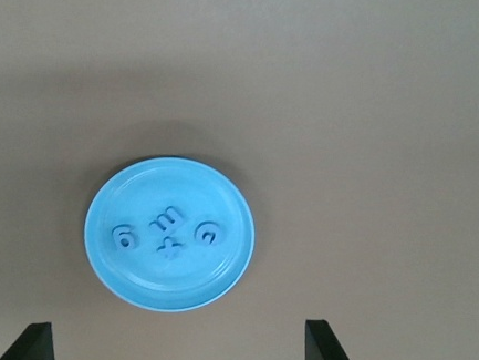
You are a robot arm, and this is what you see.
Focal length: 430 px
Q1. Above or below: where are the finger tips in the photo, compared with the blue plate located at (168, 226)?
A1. below

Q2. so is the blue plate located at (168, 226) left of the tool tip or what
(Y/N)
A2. Y

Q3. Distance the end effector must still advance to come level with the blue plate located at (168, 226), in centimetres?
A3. 34.3

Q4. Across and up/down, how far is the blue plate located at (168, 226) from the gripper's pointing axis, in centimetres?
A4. left 3.2 and down 4.4

